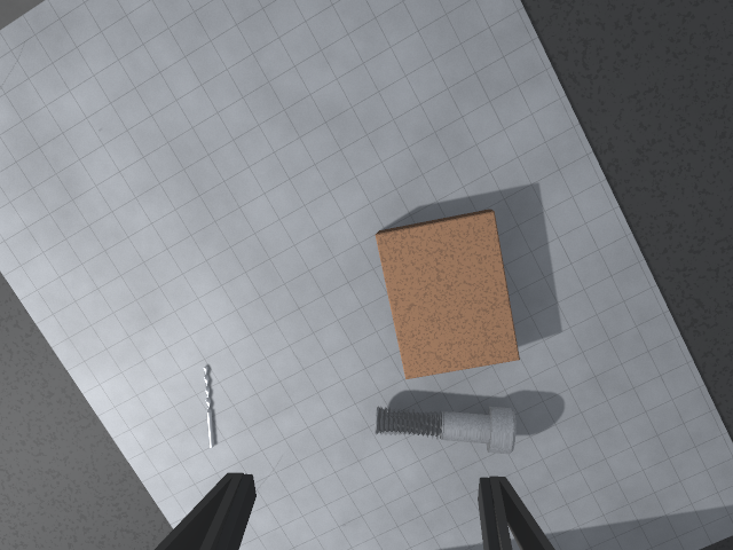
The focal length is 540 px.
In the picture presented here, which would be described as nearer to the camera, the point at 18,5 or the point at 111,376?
the point at 111,376

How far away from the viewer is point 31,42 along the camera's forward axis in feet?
1.249

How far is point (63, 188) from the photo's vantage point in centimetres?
39.7

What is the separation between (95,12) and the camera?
1.218ft

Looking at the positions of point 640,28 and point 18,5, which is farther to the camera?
point 18,5

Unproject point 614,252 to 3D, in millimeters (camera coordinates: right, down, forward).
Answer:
(168, -15, 354)

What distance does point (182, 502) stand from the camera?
16.98 inches

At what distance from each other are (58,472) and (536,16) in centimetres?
47.8

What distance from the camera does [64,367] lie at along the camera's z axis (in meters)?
0.424

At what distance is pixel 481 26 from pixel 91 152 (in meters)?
0.275

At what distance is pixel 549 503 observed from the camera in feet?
1.289

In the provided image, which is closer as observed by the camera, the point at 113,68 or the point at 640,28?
the point at 640,28

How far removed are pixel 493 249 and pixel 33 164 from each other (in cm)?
31.9

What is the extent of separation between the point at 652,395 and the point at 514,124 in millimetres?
213

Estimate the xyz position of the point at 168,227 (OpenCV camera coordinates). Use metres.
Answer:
(-0.136, -0.033, 0.392)

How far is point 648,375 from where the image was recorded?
366 millimetres

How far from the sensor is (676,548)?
1.268 ft
